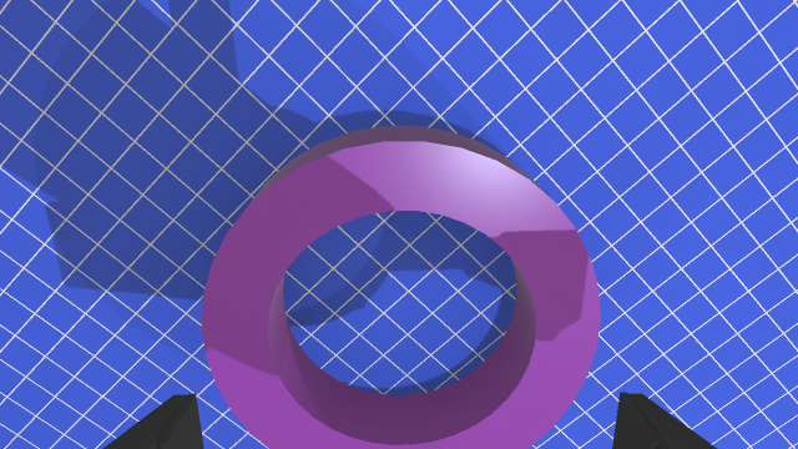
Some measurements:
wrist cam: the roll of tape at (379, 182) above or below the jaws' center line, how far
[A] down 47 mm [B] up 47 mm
B
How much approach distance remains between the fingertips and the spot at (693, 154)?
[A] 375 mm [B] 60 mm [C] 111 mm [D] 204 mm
B
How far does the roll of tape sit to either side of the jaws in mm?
Left 7 mm
